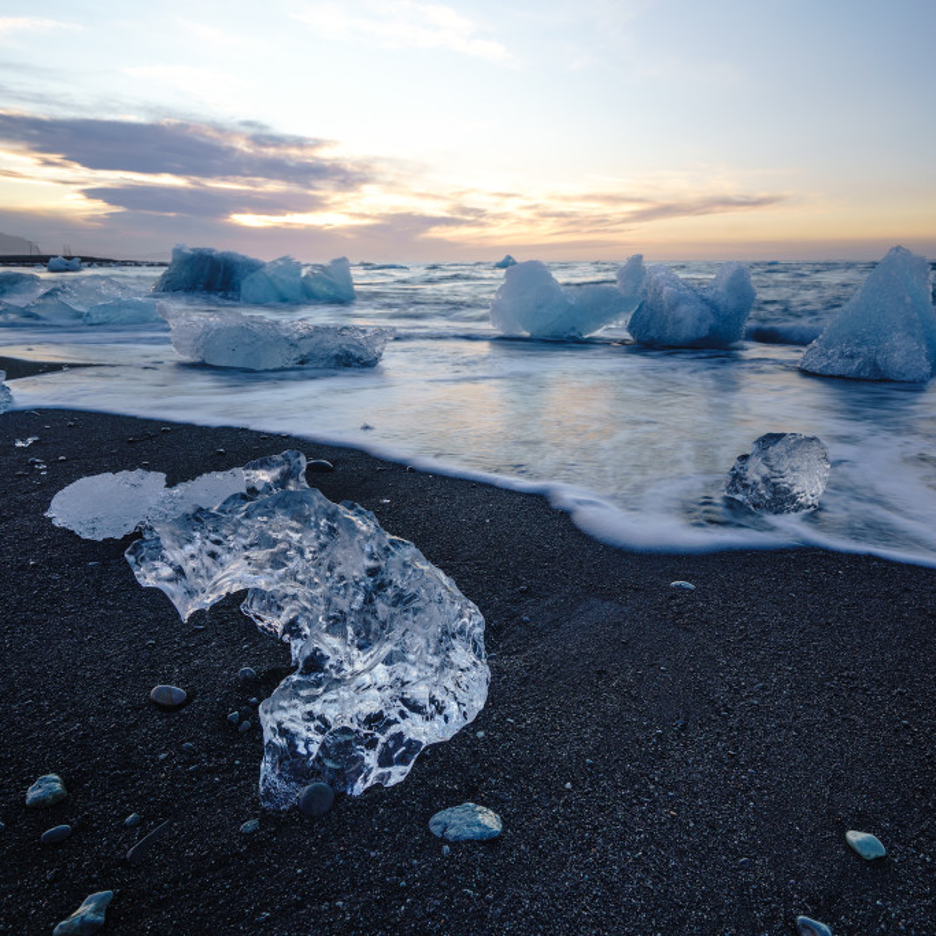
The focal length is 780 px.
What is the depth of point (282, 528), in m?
1.445
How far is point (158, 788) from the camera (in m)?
1.062
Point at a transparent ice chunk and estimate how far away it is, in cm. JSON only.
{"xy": [330, 626], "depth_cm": 128.4}
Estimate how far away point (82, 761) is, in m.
1.100
